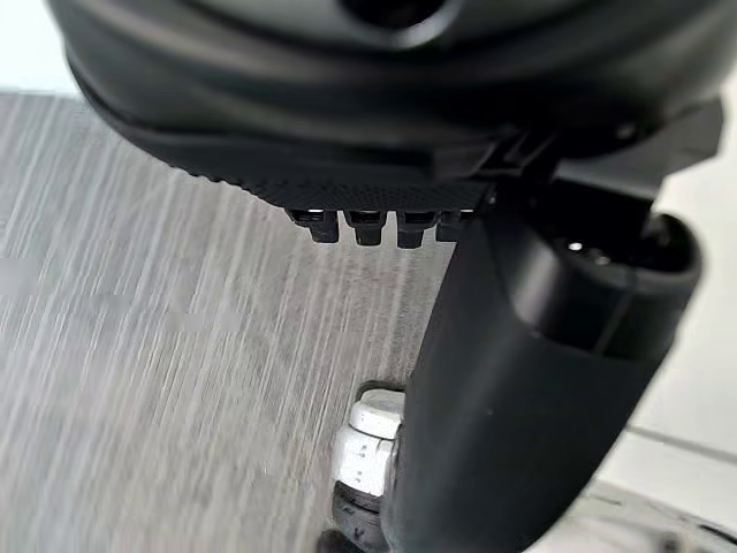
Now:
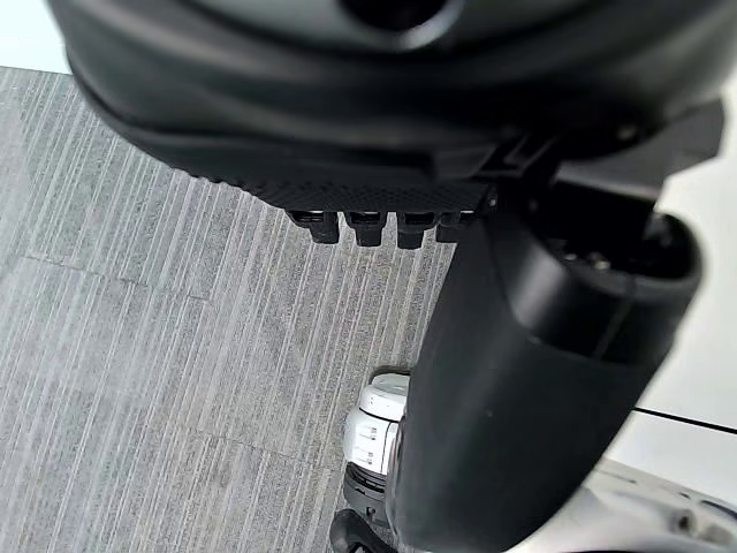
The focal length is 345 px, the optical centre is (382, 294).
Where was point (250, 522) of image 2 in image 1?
[233, 543]
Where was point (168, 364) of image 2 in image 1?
[146, 382]
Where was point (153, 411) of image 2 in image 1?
[131, 431]
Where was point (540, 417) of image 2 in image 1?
on the gripper
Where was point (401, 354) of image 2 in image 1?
[388, 369]
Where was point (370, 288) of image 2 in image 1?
[354, 303]
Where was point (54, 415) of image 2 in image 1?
[25, 439]
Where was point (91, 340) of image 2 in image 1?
[63, 360]
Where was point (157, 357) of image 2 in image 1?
[133, 377]
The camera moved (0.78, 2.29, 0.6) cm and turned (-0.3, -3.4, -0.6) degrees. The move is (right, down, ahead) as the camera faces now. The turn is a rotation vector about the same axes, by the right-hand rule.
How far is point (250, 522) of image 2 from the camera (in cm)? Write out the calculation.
Match in image 1: (233, 543)
Lens distortion: small
Corrected for the turn = (233, 543) rotated by (0.3, 3.4, 0.6) degrees = (255, 533)
Shift in y = 533 - 522 = 11 px
Pixels from centre = 533 - 294 = 239 px
Depth = (focal length * move down - pixels from centre * move ahead) / shift = (345 * 2.29 - 239 * 0.6) / 11 = (790.05 - 143.4) / 11 = 646.65 / 11 = 58.8 cm
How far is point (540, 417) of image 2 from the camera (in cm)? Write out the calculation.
Match in image 1: it moves with the camera, so can't triangulate
Depth by eye: about 5.3 cm
